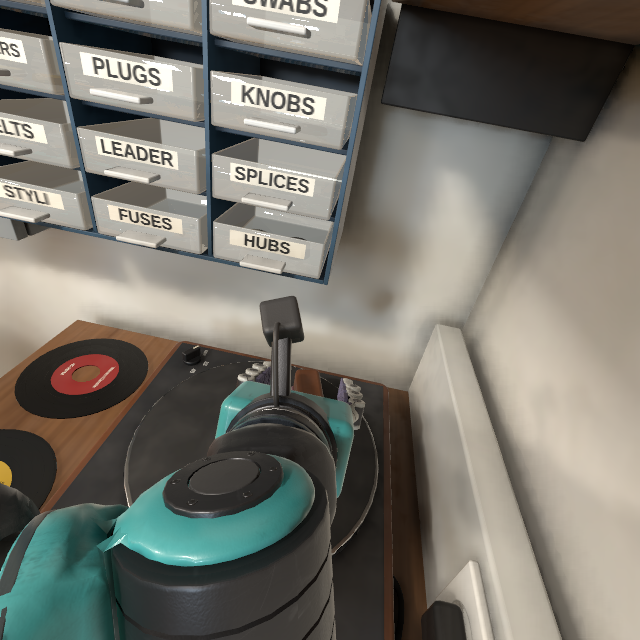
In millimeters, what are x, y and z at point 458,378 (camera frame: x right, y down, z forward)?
(175, 74, 446)

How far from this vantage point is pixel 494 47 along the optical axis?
32.6 centimetres

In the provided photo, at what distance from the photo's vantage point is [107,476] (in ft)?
1.204

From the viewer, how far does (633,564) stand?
21.7 cm

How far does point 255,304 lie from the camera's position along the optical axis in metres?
0.617

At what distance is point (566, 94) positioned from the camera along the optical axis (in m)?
0.337

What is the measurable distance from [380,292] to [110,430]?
41.3 centimetres

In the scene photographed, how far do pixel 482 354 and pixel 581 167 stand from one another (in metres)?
0.244

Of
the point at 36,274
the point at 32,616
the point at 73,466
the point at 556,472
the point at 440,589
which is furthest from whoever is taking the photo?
the point at 36,274

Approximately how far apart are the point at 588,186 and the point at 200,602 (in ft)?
1.402

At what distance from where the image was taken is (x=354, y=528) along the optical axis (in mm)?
347

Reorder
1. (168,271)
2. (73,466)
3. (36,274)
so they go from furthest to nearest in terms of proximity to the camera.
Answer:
(36,274) > (168,271) > (73,466)

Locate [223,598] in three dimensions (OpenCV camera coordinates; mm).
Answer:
(-23, 67, 86)

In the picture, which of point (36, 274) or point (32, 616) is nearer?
point (32, 616)

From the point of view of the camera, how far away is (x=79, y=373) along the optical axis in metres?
0.551

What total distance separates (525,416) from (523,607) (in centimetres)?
16.5

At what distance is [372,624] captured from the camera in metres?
0.300

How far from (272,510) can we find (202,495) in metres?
0.022

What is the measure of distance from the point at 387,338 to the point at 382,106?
1.140ft

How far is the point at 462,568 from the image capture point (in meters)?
0.294

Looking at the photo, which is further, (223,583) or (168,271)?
(168,271)

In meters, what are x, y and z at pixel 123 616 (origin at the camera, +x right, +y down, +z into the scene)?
(-0.052, 0.079, 0.094)

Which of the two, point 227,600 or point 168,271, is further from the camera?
point 168,271
